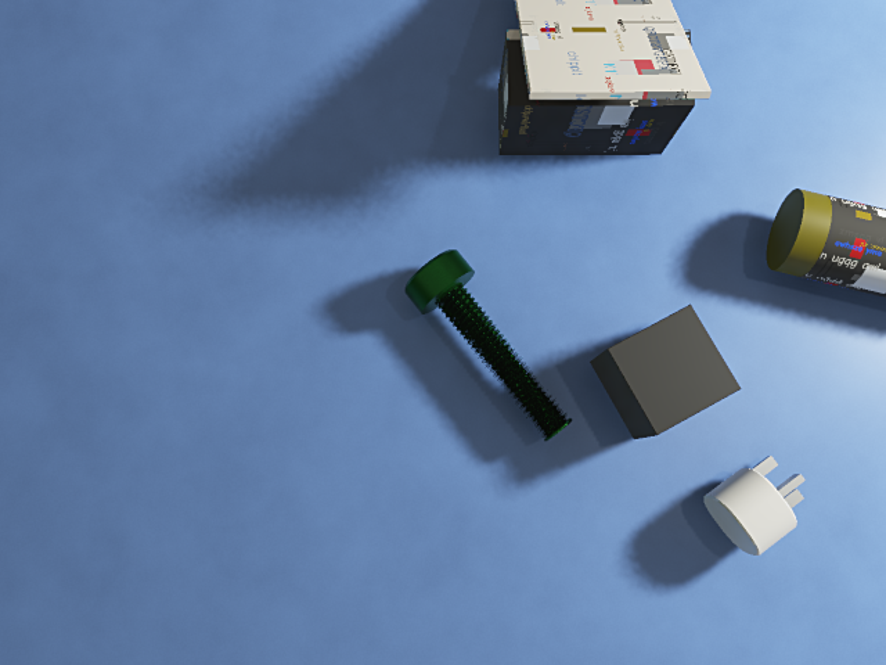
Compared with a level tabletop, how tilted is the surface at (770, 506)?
1 deg

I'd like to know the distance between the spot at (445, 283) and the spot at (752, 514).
197 mm

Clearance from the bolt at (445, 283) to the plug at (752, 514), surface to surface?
82 mm

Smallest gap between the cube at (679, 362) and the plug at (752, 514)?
40 mm

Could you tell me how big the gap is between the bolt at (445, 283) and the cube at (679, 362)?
28 mm

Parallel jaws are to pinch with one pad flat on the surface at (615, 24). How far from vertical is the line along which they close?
34 deg

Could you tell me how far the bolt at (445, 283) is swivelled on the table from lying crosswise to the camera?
52 deg

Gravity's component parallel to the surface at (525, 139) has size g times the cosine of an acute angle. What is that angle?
0 deg

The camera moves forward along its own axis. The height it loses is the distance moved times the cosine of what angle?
10 deg

